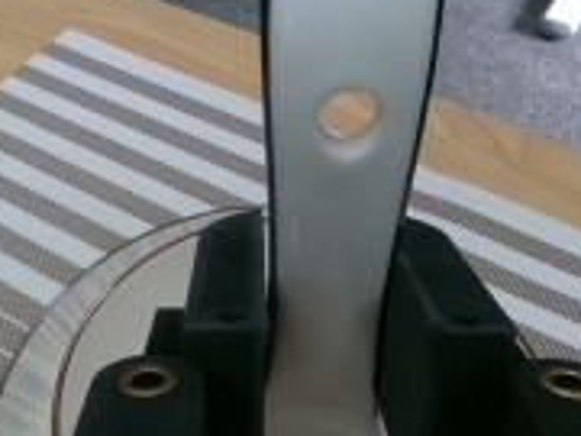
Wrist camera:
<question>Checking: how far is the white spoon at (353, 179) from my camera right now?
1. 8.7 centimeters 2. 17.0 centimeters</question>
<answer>1</answer>
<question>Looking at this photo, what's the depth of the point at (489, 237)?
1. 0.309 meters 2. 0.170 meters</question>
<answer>1</answer>
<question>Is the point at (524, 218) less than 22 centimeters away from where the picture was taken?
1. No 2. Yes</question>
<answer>1</answer>
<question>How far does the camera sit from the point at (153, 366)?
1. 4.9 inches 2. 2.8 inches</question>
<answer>2</answer>
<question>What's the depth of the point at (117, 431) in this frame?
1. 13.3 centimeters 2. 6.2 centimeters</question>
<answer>2</answer>
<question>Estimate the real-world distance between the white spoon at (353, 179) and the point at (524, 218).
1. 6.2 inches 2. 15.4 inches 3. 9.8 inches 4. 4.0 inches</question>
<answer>3</answer>
